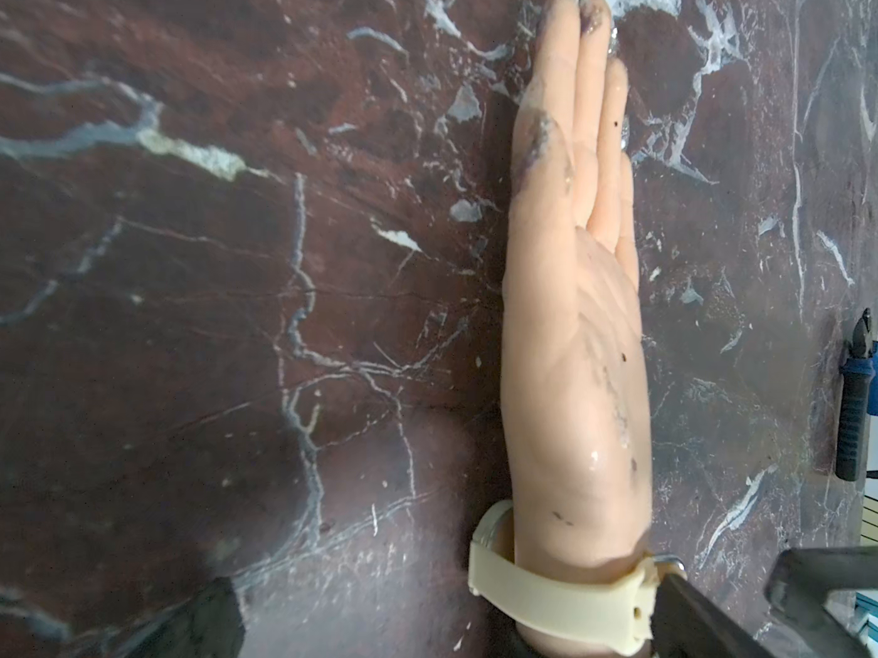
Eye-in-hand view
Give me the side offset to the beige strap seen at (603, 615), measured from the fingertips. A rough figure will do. 4 cm right.
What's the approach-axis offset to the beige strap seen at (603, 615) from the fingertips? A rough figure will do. 1 cm.
